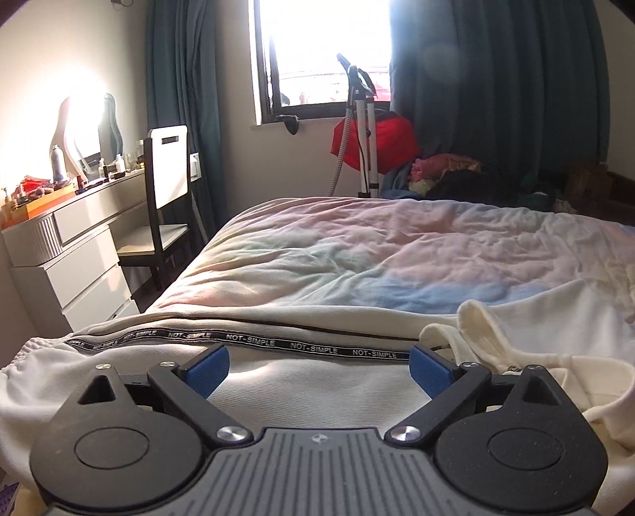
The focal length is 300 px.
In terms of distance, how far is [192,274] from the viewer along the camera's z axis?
0.467 m

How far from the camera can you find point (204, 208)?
1.766 metres

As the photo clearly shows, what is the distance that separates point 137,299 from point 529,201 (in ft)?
7.066

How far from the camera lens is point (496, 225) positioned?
0.549 m

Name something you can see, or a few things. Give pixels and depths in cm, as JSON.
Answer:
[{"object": "black woven tape", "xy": [254, 341], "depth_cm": 24.7}, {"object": "bed", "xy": [397, 254], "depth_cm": 47.2}, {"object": "cream ribbed-knit garment", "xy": [318, 389], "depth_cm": 21.9}]

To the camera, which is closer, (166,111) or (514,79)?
(514,79)

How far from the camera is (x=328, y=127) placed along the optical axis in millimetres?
1536

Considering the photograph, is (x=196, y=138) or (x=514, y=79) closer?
(x=514, y=79)

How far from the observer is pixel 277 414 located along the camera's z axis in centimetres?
19.3

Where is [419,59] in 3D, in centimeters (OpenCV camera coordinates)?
(52.4, -115.2, 118.6)

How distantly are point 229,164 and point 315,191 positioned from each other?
1.935ft

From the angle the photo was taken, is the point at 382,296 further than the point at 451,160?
No

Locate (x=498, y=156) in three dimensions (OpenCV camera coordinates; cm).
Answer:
(103.1, -70.0, 138.6)

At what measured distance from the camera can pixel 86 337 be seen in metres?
0.240

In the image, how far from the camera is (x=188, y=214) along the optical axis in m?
1.473

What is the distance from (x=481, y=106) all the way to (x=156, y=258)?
6.120 feet

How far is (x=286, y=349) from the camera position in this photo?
247 mm

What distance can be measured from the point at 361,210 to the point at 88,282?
0.984 metres
